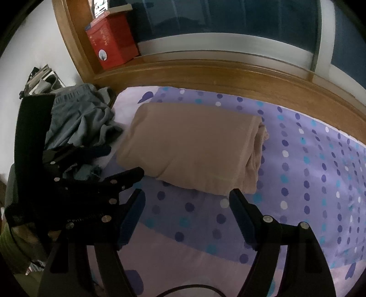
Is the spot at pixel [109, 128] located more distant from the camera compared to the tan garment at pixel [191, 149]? Yes.
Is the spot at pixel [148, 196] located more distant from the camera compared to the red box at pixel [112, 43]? No.
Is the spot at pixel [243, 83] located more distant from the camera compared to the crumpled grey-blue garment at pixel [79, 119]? No.
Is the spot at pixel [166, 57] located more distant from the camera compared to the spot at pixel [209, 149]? Yes.
